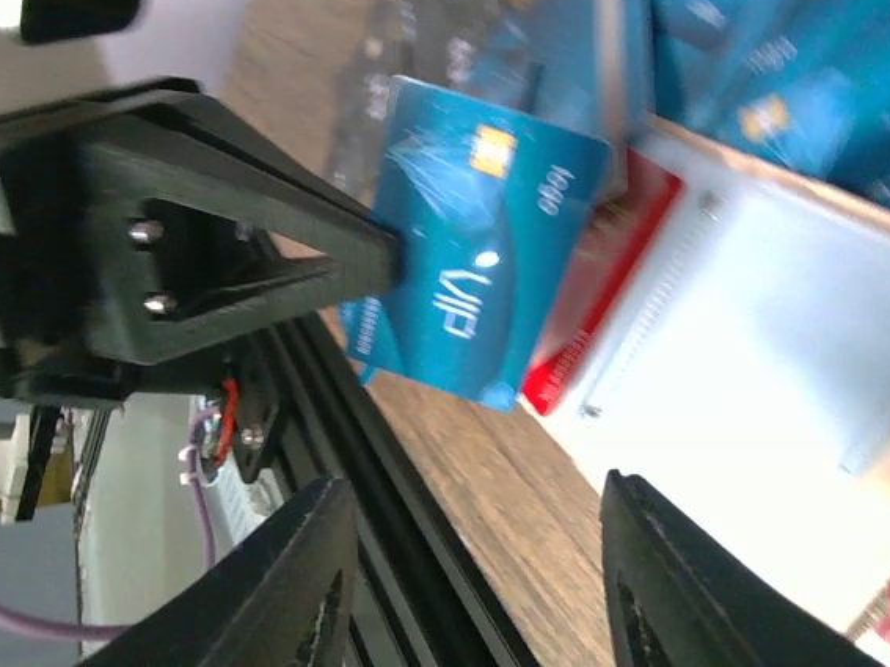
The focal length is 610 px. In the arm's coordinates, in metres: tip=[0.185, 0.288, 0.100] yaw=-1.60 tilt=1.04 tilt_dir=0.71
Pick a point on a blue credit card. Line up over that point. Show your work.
Blue credit card: at (487, 189)
Going straight down, the gripper lands at: (743, 489)
Gap right in the image ≈ -0.027 m
Gap up in the image ≈ 0.070 m
Image right, in the arm's axes = (cos(yaw), sin(yaw)) = (cos(-1.60), sin(-1.60)) = (-0.029, -1.000)
Image up, in the arm's axes = (-sin(yaw), cos(yaw)) = (1.000, -0.029)
Move = gap right × image right + gap up × image up = -0.027 × (-0.029, -1.000) + 0.070 × (1.000, -0.029) = (0.071, 0.025) m
New position = tip + move = (0.185, 0.288) + (0.071, 0.025) = (0.256, 0.313) m
Length of the move = √(0.071² + 0.025²) = 0.075 m
Lined up already (within 0.02 m)? 0.075 ≥ 0.02, so no
